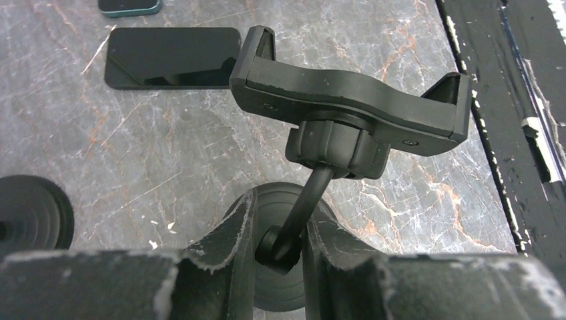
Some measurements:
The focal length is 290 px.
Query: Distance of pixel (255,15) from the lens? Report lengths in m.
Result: 0.330 metres
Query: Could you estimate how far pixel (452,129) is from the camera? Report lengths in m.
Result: 0.093 metres
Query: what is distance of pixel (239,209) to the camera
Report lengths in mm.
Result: 112 millimetres
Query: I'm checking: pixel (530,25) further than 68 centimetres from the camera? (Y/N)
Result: N
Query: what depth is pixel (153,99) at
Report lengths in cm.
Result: 31.4 centimetres
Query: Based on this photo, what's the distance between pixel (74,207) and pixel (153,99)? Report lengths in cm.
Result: 13.9 centimetres
